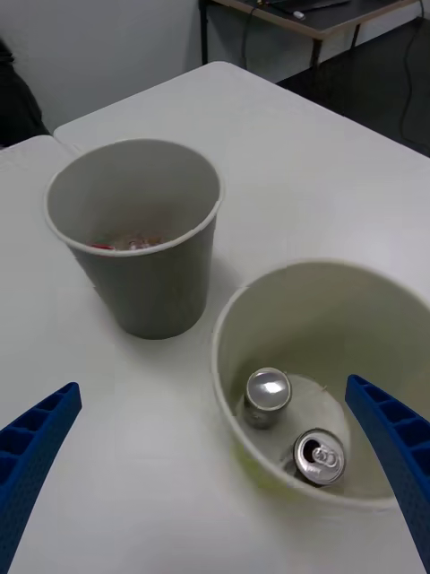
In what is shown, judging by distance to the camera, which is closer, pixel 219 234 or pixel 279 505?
pixel 279 505

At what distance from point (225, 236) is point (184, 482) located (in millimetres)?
422

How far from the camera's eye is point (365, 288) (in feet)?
1.13

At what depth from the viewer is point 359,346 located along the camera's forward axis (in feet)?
1.30

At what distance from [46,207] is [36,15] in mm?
1631

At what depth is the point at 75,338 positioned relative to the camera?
21.19 inches

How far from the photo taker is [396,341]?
0.35m

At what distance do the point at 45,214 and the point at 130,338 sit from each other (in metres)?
0.23

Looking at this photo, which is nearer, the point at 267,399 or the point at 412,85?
the point at 267,399

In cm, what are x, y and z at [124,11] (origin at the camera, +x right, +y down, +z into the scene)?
(-41.9, -133.8, 167.0)

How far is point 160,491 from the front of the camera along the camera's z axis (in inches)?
16.45

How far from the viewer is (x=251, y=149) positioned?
2.778 feet

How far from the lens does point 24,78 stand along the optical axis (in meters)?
1.58

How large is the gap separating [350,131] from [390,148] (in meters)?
0.11

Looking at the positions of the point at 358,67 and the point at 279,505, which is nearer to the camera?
the point at 279,505

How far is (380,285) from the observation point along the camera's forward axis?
1.098 feet

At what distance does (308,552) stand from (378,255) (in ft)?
1.59

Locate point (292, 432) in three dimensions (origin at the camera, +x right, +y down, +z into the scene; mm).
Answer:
(104, 183, 450)

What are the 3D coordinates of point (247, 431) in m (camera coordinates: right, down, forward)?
(0.046, 0.179, 0.442)

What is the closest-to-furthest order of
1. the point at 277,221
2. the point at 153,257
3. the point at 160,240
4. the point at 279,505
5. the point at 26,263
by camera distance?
1. the point at 153,257
2. the point at 279,505
3. the point at 160,240
4. the point at 26,263
5. the point at 277,221

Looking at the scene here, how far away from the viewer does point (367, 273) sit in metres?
0.34

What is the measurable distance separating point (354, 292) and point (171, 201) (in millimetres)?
297

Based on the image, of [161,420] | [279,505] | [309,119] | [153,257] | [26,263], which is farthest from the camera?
[309,119]
